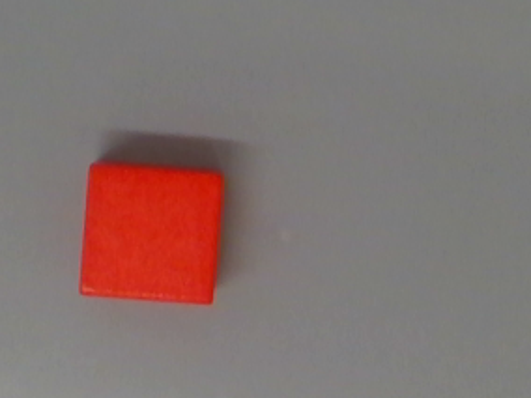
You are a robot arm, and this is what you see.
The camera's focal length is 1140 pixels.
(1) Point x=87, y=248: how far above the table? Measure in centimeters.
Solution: 2.0 cm
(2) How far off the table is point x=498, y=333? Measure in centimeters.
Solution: 0.0 cm
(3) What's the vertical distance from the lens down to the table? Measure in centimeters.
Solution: 39.3 cm
